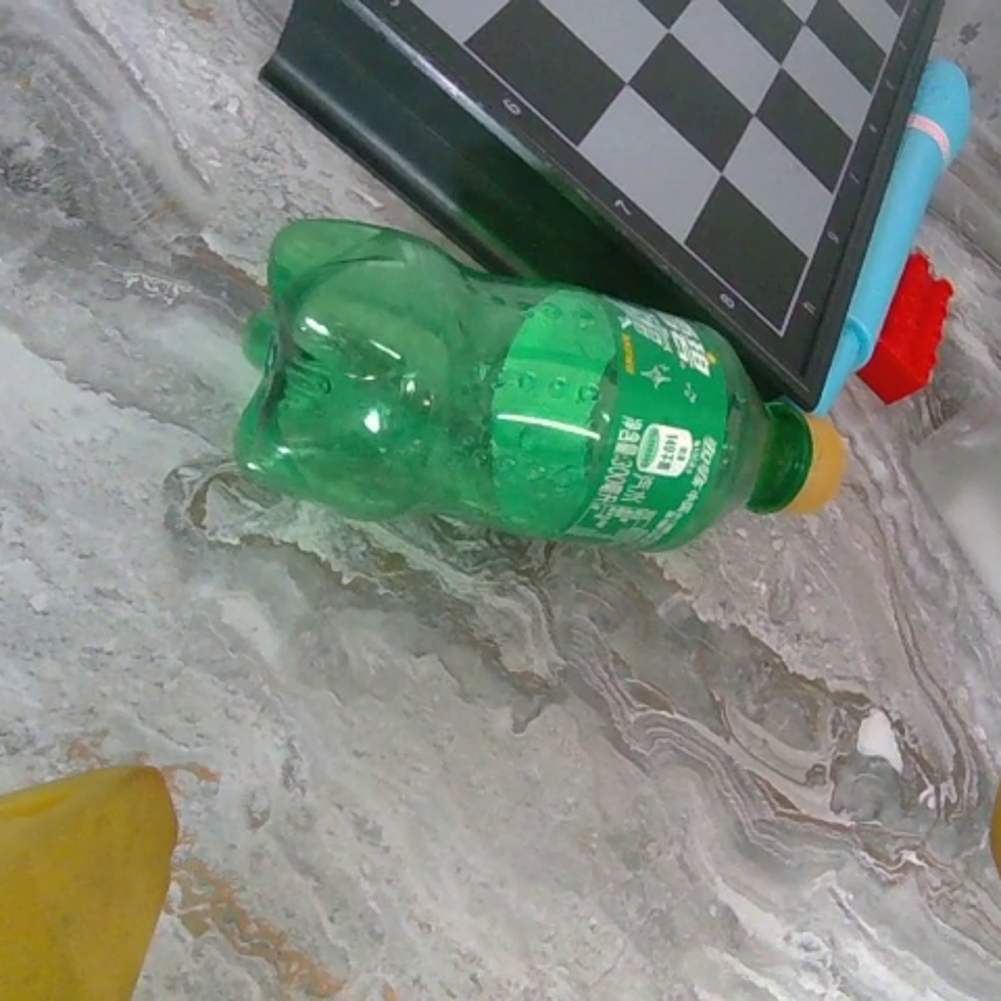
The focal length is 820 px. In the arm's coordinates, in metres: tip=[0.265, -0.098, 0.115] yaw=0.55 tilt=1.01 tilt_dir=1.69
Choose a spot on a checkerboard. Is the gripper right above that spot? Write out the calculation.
Checkerboard: at (724, 126)
Where the gripper would land: (316, 839)
Gap right in the image ≈ 0.091 m
Gap up in the image ≈ 0.215 m
Image right, in the arm's axes = (cos(yaw), sin(yaw)) = (cos(0.55), sin(0.55)) = (0.853, 0.523)
Image up, in the arm's axes = (-sin(yaw), cos(yaw)) = (-0.523, 0.853)
Move = gap right · image right + gap up · image up = 0.091 · (0.853, 0.523) + 0.215 · (-0.523, 0.853) = (-0.035, 0.231) m
New position = tip + move = (0.265, -0.098) + (-0.035, 0.231) = (0.230, 0.133) m
Distance to move = √((-0.035)² + 0.231²) = 0.234 m
Lined up (within 0.02 m)? 0.234 ≥ 0.02, so no
